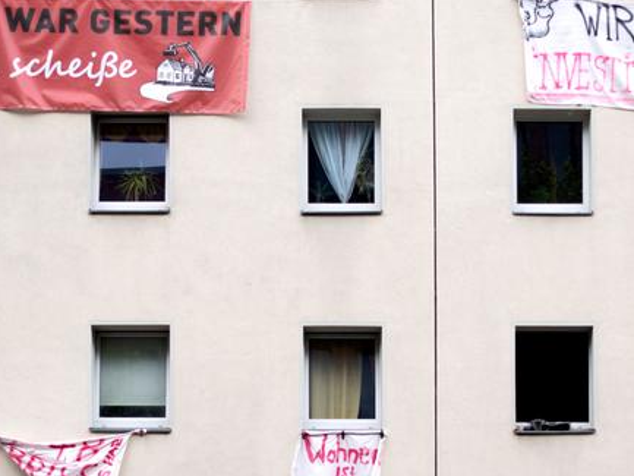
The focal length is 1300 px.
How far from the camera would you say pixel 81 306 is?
53.6 ft

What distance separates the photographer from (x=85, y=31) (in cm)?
1671

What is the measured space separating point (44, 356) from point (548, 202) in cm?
663

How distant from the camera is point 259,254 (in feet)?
53.5

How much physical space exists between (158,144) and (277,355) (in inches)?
124

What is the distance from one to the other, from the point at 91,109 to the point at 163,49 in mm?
1180

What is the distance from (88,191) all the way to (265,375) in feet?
10.5

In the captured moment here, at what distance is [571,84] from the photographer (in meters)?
16.4

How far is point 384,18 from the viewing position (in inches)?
652

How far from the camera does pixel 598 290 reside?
16141 mm

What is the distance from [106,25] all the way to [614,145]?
6.60m

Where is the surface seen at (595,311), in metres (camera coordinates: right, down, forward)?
(3.47, 0.91, 16.11)

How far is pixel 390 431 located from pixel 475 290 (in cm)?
204

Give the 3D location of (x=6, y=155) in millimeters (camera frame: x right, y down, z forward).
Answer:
(-3904, -1026, 16630)

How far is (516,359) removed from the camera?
16.4 m

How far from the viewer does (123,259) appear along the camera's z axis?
16381 millimetres

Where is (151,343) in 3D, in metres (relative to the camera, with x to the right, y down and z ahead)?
(-2.11, 1.34, 16.63)

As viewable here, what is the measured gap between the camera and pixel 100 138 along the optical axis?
16942 mm
